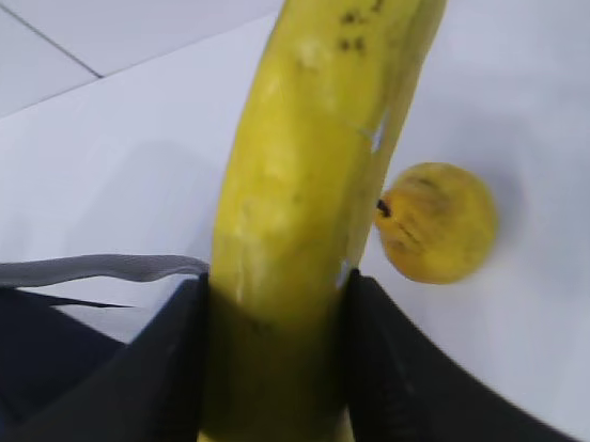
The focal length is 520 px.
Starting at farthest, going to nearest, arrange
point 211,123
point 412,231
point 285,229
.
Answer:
1. point 211,123
2. point 412,231
3. point 285,229

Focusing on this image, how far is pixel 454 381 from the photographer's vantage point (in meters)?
0.079

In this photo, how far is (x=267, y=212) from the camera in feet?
0.322

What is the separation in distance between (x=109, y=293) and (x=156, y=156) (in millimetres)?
137

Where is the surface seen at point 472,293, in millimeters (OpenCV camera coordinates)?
(109, 44, 329)

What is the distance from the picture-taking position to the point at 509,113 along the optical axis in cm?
35.5

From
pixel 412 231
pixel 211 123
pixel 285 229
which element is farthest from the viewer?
pixel 211 123

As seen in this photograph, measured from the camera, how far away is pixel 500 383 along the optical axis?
307 millimetres

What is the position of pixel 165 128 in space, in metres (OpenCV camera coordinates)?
(-0.129, -0.092, 0.517)

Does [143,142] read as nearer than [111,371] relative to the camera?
No

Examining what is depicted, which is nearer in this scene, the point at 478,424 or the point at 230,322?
the point at 478,424

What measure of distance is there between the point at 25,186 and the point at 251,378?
0.587 m

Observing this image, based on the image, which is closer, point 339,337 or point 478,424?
point 478,424

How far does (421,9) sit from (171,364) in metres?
0.077

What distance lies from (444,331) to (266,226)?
0.852ft

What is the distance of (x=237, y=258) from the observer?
10.1 centimetres

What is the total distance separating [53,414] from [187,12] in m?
0.503

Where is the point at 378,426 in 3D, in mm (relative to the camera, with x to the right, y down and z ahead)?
(14, 34, 89)

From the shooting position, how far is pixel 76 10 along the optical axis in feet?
1.668

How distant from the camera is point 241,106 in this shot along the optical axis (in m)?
0.477

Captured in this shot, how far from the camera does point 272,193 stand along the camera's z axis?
0.098 m

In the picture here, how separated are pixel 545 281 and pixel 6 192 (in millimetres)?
574

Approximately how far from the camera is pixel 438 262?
0.300m
